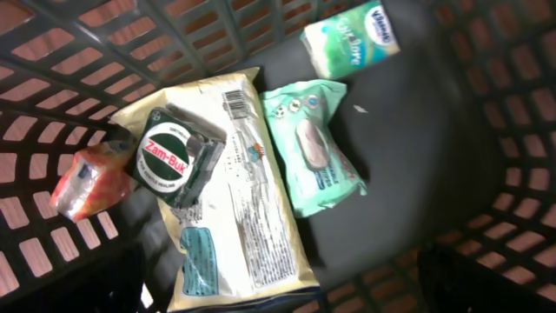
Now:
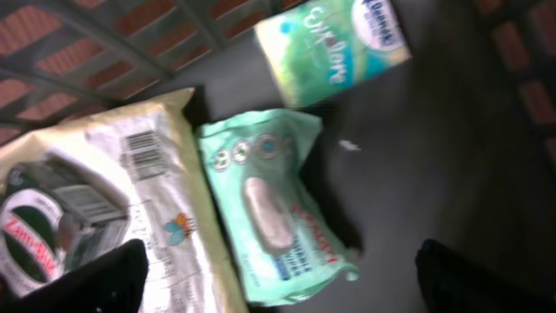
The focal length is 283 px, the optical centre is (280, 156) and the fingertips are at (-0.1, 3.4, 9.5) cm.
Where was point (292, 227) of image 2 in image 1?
[327, 153]
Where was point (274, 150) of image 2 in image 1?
[317, 104]
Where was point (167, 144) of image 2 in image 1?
[248, 99]
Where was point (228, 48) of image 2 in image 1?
[282, 42]
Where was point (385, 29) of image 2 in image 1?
[384, 33]
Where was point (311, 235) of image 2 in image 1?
[339, 159]
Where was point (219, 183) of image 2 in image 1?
[276, 128]
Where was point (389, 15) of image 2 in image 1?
[387, 24]
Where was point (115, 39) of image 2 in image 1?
[235, 29]
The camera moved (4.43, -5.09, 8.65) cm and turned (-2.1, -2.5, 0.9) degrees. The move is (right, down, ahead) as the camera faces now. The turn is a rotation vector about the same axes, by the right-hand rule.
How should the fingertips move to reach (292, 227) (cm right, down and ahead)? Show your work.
Same point in image 1: (327, 153)
Lens distortion: small
Without the rotation = (327, 153) rotated by (2.1, 2.5, -0.9) degrees = (340, 142)
Parallax in y = 142 - 227 = -85 px
Pixels from centre = 142 - 156 = -14 px
Depth = (focal length × move down - pixels from centre × move ahead) / parallax = (283 × (-5.09) - (-14) × 8.65) / (-85) = (-1440.47 - (-121.1)) / (-85) = -1319.37 / (-85) = 15.5 cm
Right of the camera = (x - centre x) × depth / focal length = (292 - 280) × 15.5 / 283 = 0.7 cm
Down from the camera = (y - centre y) × depth / focal length = (227 - 156) × 15.5 / 283 = 3.9 cm
From the fingertips = (right, down, depth) - fingertips = (0.7, 3.9, 15.5) - (-0.1, 3.4, 9.5) = (0.8, 0.5, 6.0) cm
Between the fingers? no
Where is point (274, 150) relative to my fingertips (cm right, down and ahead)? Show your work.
Same point in image 1: (317, 104)
Lens distortion: small
Without the rotation = (317, 104) rotated by (2.1, 2.5, -0.9) degrees = (329, 92)
Parallax in y = 92 - 150 = -58 px
Pixels from centre = 92 - 156 = -64 px
Depth = (focal length × move down - pixels from centre × move ahead) / parallax = (283 × (-5.09) - (-64) × 8.65) / (-58) = (-1440.47 - (-553.6)) / (-58) = -886.87 / (-58) = 15.3 cm
Right of the camera = (x - centre x) × depth / focal length = (274 - 280) × 15.3 / 283 = -0.3 cm
Down from the camera = (y - centre y) × depth / focal length = (150 - 156) × 15.3 / 283 = -0.3 cm
From the fingertips = (right, down, depth) - fingertips = (-0.3, -0.3, 15.3) - (-0.1, 3.4, 9.5) = (-0.2, -3.7, 5.8) cm
Between the fingers? no
